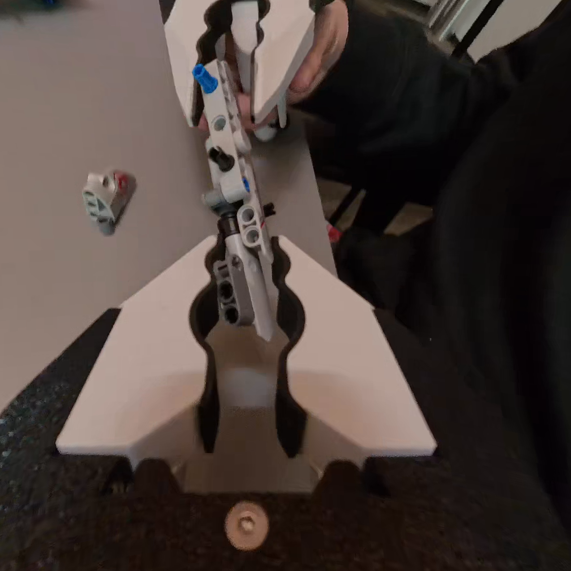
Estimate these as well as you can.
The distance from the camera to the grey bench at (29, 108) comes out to 21.7 centimeters.
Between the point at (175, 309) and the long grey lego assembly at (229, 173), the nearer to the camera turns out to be the point at (175, 309).
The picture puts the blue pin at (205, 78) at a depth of 13.6 centimeters.
